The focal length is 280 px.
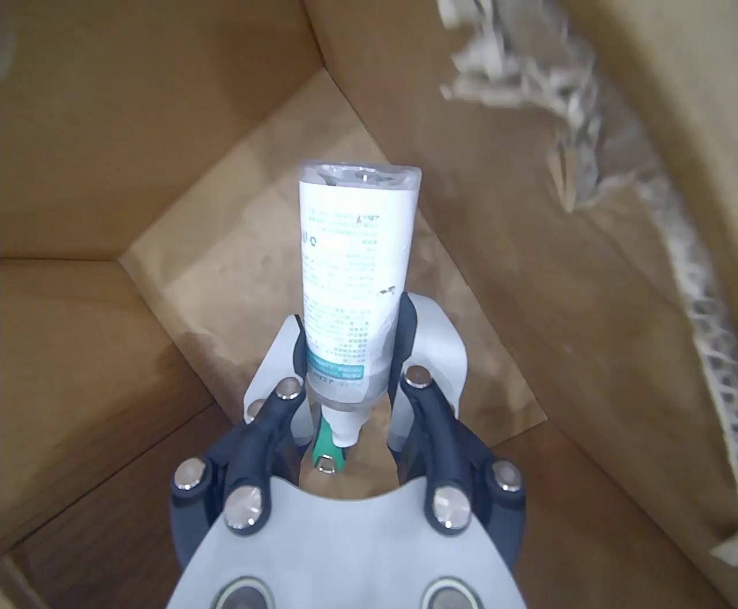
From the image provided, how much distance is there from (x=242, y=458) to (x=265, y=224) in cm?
17.1

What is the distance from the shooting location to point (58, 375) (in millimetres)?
154

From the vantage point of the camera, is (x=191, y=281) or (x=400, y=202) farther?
(x=191, y=281)

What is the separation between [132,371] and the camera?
0.643 feet

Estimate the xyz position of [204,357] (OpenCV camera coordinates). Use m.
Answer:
(-0.128, 0.043, 0.231)

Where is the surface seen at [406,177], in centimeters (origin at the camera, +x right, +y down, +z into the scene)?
(1.5, -4.1, 8.9)

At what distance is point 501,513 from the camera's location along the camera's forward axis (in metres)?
0.063

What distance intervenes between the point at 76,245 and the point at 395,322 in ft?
0.732

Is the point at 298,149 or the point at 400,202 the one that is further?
the point at 298,149

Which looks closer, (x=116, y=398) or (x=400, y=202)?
(x=400, y=202)

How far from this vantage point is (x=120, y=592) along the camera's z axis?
12.8 centimetres

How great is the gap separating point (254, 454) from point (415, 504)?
41 mm

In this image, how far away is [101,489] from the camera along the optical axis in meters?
0.147

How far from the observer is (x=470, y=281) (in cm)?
17.6

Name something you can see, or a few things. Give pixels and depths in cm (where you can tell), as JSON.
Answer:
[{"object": "white tube", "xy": [353, 259], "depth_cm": 9.8}, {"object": "small metal ring", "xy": [325, 459]}, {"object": "cardboard box", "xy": [116, 115]}]

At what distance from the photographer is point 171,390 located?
21.4cm

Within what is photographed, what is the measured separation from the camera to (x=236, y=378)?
231mm

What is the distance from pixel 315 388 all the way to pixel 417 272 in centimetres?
11.0
